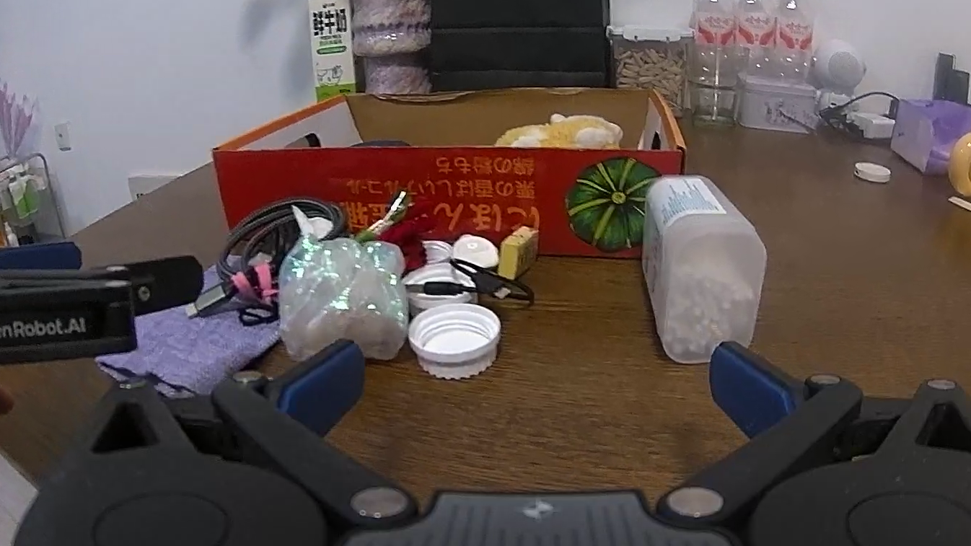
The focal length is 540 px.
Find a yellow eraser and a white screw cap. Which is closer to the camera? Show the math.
Yellow eraser: at (518, 252), depth ≈ 30.5 cm
White screw cap: at (454, 338), depth ≈ 23.5 cm
Depths: 23.5 < 30.5
Answer: white screw cap
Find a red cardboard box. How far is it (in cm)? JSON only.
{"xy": [451, 195], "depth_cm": 33.1}
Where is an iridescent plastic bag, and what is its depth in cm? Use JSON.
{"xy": [340, 296], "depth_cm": 21.7}
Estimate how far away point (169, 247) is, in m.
0.36
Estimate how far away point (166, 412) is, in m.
0.07
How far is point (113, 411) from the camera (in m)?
0.06
